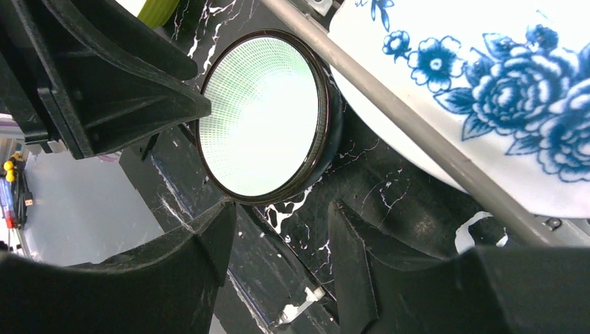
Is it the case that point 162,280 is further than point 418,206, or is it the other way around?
point 418,206

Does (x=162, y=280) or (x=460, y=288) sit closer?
(x=460, y=288)

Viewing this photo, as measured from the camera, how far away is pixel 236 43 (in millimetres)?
219

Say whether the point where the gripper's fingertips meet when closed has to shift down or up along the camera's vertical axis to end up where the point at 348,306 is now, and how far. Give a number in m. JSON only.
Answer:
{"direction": "down", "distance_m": 0.026}

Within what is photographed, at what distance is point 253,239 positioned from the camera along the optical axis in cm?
30.4

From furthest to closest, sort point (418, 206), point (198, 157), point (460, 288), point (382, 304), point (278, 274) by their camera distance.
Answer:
point (198, 157), point (278, 274), point (418, 206), point (382, 304), point (460, 288)

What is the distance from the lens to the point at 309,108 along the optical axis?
0.712 ft

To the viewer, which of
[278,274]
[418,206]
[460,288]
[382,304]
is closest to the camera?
[460,288]

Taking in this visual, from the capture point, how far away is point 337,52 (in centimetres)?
8.1

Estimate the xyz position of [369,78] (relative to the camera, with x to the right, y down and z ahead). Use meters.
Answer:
(0.019, -0.023, 0.077)

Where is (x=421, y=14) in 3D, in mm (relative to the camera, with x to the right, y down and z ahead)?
(29, -36, 69)

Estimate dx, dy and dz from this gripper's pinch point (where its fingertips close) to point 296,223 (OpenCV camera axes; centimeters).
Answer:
(0.8, 3.1, 12.3)

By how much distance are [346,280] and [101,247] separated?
522mm

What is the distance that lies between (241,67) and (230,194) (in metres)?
0.096

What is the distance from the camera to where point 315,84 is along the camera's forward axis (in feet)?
0.612

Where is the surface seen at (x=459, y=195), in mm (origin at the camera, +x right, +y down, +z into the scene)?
(109, 17, 200)

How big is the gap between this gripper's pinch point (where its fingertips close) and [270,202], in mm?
57

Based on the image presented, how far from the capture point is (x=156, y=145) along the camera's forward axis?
399 millimetres

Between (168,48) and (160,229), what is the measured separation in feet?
0.853

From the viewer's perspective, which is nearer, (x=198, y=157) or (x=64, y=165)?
(x=198, y=157)

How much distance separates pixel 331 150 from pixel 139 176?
0.332 meters

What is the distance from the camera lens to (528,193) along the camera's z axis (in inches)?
2.78

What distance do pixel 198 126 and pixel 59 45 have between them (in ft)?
0.369

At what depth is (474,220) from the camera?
19.5cm

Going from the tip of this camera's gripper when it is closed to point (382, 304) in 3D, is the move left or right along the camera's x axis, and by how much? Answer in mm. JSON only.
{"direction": "right", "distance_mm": 25}

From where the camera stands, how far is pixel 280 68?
21.7 centimetres

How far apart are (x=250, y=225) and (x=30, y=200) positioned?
65.8cm
